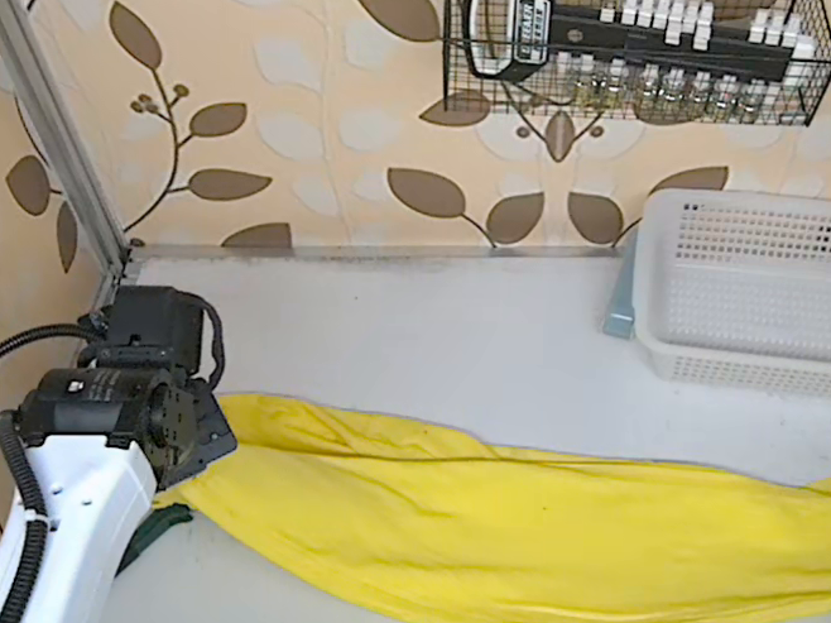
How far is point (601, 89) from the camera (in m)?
0.910
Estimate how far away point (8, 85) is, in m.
1.036
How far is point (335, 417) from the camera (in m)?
1.035
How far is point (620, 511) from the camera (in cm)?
95.4
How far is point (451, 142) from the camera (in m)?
1.133
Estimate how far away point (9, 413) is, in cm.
53.5
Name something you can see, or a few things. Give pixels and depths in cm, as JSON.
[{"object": "black tool with white sockets", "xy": [514, 29], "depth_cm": 87.2}]
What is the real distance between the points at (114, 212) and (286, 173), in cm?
25.2
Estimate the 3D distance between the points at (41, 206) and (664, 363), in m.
0.760
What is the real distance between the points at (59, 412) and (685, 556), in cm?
61.4
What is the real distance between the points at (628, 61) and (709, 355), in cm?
33.6
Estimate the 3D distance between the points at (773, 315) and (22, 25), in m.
0.926
